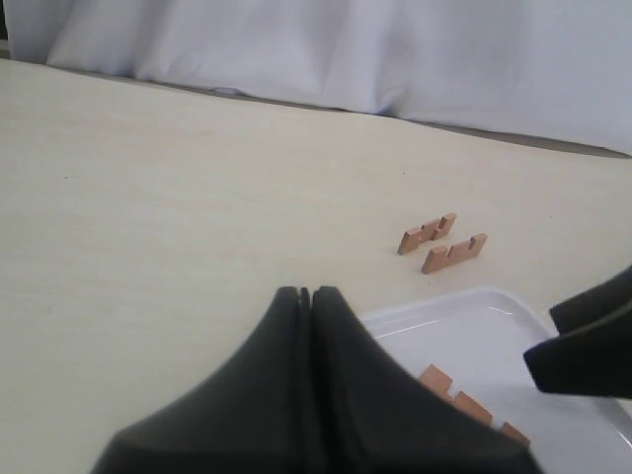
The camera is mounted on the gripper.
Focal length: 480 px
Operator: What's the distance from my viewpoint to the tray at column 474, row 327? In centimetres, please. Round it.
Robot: Roughly 38 cm.
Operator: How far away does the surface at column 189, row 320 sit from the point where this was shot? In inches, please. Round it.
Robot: Roughly 13 in.
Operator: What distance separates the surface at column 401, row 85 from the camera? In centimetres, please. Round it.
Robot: Roughly 66 cm.
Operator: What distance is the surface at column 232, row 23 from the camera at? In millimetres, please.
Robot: Roughly 607 mm.
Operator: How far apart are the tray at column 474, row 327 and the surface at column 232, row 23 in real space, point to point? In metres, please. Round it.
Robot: Roughly 0.46 m.
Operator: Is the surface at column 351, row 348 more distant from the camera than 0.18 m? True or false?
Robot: False.
